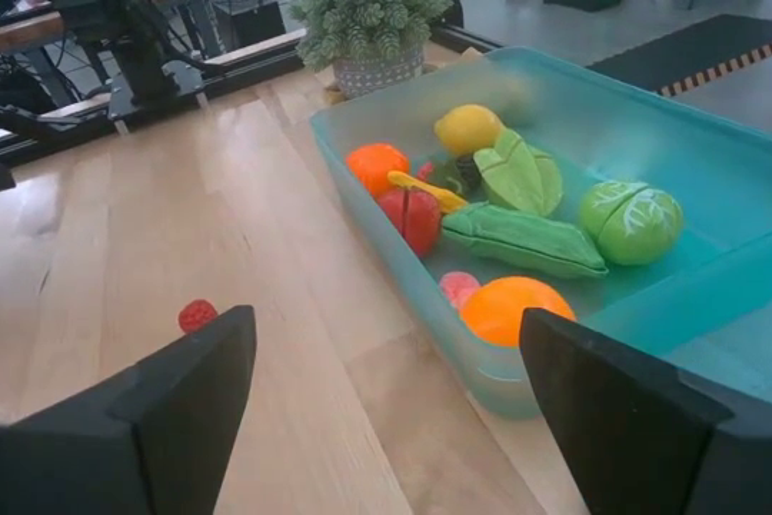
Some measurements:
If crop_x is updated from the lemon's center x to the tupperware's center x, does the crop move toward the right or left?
Right
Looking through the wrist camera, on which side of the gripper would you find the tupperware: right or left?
Right
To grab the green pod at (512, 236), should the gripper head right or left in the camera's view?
Right
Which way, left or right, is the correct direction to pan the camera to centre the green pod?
Right
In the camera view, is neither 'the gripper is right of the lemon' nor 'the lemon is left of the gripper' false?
No
